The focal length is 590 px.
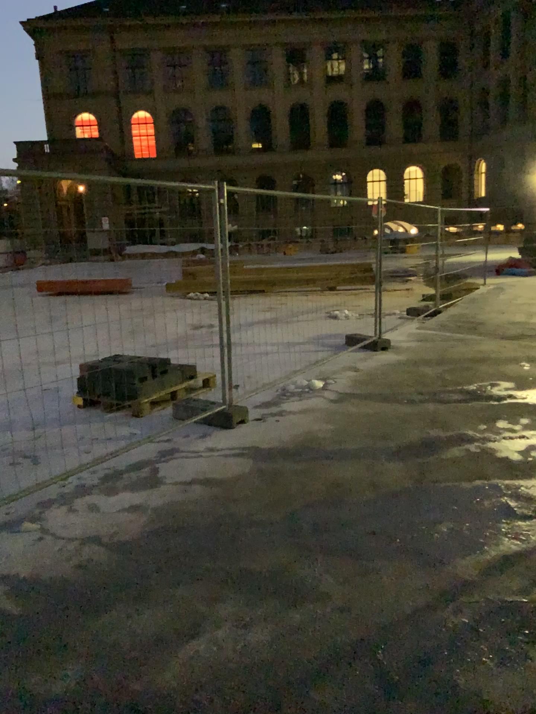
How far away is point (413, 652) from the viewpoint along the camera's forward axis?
221cm

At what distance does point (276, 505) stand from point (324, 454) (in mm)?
831

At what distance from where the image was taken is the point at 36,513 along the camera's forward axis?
340 centimetres

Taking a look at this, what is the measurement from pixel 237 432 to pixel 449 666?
272 centimetres

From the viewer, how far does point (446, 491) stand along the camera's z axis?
140 inches

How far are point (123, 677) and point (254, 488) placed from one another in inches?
65.5

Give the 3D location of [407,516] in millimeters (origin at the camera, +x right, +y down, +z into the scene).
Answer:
(779, 924, 3270)

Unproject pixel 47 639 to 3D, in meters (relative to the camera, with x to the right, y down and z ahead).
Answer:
(-0.87, 1.15, 2.35)

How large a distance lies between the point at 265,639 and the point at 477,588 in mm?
970

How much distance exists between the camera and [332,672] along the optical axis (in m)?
2.14

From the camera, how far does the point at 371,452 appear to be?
166 inches

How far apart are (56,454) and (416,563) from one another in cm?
265

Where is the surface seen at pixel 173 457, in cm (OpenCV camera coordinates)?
(-67, 77, 422)

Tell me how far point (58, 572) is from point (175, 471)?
4.09 ft

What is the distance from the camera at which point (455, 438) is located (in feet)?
14.5

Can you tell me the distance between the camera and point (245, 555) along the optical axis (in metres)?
2.93

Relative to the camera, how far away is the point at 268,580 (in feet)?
8.89

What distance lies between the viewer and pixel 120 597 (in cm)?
261
